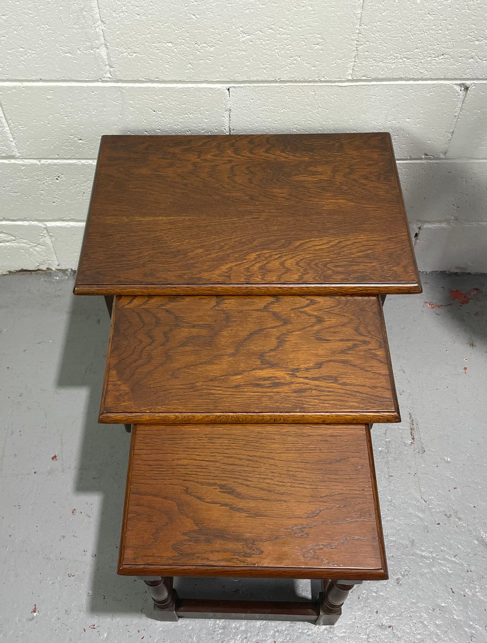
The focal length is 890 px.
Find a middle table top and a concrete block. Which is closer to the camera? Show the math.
Middle table top: pixel (248, 360), depth ≈ 143.6 cm
Concrete block: pixel (351, 112), depth ≈ 169.1 cm
Compare the depths: 143.6 < 169.1
Closer: middle table top
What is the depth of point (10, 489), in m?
1.73
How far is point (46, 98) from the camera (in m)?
1.68
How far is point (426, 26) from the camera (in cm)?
156.0
